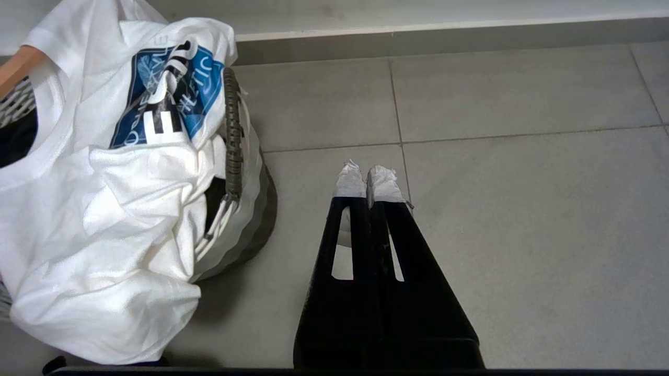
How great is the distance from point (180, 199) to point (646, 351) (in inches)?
32.95

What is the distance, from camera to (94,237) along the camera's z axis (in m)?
0.31

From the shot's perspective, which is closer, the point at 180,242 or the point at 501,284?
the point at 180,242

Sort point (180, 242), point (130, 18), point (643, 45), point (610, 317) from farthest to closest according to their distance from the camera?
1. point (643, 45)
2. point (610, 317)
3. point (130, 18)
4. point (180, 242)

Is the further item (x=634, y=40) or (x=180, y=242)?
(x=634, y=40)

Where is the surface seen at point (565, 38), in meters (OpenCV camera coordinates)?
(0.550, -0.359, 0.806)

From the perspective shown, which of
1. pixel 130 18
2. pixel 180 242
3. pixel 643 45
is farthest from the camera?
pixel 643 45

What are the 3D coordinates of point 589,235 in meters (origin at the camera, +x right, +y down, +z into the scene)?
(0.518, 0.098, 0.688)

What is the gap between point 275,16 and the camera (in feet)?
2.35

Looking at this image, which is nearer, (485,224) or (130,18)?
(130,18)

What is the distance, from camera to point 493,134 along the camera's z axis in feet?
2.49

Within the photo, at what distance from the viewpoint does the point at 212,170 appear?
0.36m

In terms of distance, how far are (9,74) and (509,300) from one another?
0.83 m

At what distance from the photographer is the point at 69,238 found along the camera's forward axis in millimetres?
330

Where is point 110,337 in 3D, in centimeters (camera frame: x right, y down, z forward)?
(-20.4, 13.4, 29.8)

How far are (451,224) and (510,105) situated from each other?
1.071 ft

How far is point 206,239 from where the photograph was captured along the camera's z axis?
34.2cm

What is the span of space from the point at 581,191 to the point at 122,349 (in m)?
0.84

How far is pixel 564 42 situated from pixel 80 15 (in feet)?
3.19

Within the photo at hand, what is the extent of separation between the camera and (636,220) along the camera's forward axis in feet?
2.29

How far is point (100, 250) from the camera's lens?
0.986 ft

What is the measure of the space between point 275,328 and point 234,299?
9.8 centimetres

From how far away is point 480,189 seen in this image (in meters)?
0.72
